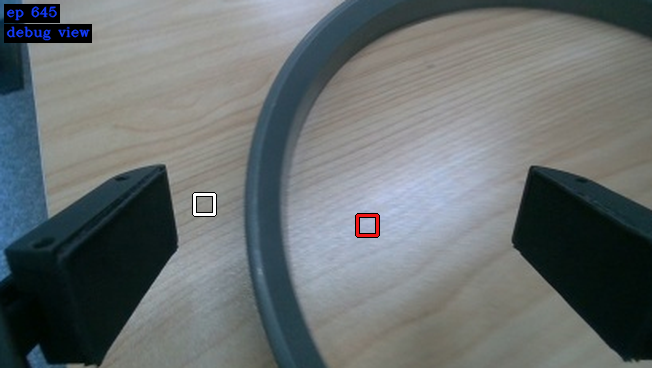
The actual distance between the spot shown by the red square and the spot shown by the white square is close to 6.6 cm.
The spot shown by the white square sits 14.1 cm from the camera.
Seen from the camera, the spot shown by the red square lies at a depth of 13.7 cm.
